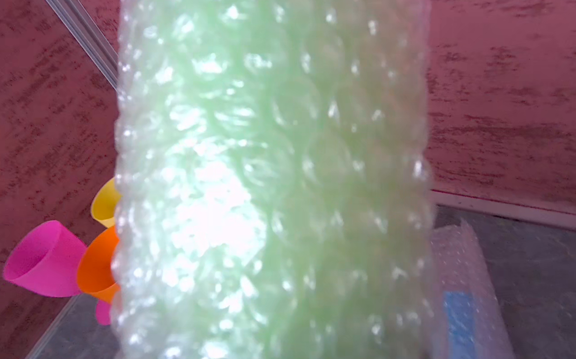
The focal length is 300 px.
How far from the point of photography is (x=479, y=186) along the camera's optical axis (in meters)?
0.430

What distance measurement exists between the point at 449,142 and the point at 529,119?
82 mm

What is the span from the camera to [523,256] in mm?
383

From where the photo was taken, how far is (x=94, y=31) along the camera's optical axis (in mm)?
525

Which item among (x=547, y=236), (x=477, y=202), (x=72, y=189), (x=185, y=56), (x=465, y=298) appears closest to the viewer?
(x=185, y=56)

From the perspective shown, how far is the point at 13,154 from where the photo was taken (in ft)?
1.603

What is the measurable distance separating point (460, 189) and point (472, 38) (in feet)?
0.746

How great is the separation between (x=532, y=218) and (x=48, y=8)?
2.629ft

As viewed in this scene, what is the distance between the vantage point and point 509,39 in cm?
27.4

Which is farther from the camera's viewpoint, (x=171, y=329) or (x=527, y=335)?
(x=527, y=335)

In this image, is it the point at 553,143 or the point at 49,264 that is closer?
the point at 553,143

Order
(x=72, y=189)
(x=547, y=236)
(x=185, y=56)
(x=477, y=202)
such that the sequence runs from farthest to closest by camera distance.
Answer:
1. (x=72, y=189)
2. (x=477, y=202)
3. (x=547, y=236)
4. (x=185, y=56)

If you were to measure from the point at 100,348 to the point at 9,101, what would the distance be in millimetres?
397

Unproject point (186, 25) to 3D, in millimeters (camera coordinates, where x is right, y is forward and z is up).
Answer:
(-20, 56, 28)

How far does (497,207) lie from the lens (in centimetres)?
42.4

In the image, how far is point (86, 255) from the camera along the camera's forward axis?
36.7 cm

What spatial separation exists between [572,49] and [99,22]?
2.099ft

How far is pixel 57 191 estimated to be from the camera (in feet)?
1.828

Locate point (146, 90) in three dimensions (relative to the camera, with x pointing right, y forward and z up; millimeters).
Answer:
(-29, 60, 17)

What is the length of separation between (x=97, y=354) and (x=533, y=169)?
25.32 inches

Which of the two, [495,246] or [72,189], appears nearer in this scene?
[495,246]

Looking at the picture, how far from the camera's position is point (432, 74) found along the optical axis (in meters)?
0.328

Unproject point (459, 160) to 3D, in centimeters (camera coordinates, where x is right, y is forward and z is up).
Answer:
(22.2, 40.5, 2.5)
